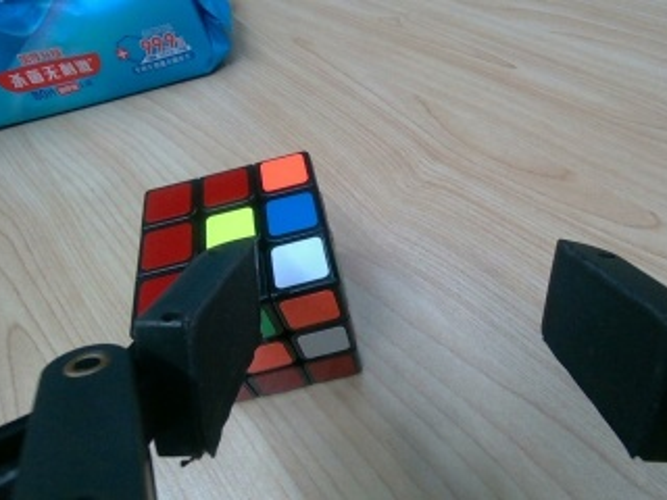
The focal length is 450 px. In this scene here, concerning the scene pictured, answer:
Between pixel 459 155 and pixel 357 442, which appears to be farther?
pixel 459 155

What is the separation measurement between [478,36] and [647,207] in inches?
6.47

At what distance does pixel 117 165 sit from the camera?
260 millimetres

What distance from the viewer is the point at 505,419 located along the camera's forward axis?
140 millimetres

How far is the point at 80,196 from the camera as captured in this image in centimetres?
24.7

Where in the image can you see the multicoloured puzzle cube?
[261, 251]

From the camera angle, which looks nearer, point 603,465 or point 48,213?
point 603,465

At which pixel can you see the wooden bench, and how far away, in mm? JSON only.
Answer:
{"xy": [542, 126], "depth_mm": 223}

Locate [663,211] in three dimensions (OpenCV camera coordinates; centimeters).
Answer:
(13.7, -1.6, 17.9)

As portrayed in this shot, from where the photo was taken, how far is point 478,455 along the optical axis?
136 millimetres

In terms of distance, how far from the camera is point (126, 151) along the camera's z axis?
0.267m

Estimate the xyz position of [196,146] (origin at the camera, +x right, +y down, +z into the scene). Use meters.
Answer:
(-0.076, -0.058, 0.258)

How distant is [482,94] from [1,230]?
264 millimetres

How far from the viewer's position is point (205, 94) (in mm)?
292

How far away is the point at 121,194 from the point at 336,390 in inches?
6.33

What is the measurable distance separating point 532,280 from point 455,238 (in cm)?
3.5

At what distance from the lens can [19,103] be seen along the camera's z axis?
289 mm

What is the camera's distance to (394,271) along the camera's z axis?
0.599ft

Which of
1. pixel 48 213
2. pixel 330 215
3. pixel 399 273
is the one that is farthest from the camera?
pixel 48 213
